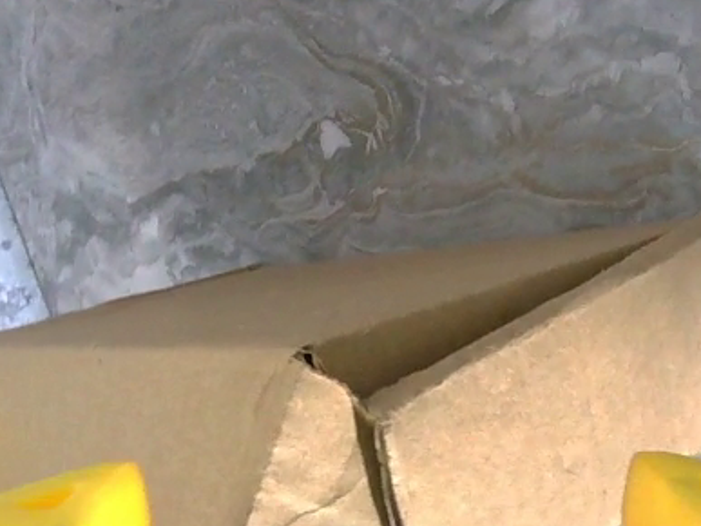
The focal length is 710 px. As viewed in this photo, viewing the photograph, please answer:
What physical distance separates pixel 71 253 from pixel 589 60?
0.548 m

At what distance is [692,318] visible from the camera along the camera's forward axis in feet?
0.577

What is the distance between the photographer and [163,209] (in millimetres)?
495

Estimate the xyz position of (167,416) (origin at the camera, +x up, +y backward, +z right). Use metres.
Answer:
(-0.031, -0.146, -0.037)

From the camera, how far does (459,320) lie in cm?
14.4

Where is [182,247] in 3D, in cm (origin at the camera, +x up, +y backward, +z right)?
(1.1, -49.0, -11.5)

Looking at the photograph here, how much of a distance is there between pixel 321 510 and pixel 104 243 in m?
0.527

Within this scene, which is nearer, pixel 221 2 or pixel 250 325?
pixel 250 325

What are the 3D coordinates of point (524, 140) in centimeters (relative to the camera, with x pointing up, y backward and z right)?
(4.6, -26.0, 6.5)

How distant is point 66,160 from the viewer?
1.981 ft

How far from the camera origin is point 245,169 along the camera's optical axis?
0.405 metres

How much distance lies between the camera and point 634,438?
15.7 centimetres

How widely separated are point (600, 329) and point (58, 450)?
0.151m

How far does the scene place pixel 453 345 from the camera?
0.456ft

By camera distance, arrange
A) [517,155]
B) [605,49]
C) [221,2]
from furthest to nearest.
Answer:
[221,2] > [517,155] > [605,49]

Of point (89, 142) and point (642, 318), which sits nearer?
point (642, 318)

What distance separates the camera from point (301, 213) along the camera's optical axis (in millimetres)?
376

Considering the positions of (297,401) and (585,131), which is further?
(585,131)

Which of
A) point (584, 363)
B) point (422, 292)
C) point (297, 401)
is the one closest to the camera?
point (297, 401)

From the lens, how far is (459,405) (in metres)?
0.121

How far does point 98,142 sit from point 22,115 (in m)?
0.156

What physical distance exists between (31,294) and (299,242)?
509 millimetres

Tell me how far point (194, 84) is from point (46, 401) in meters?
0.250
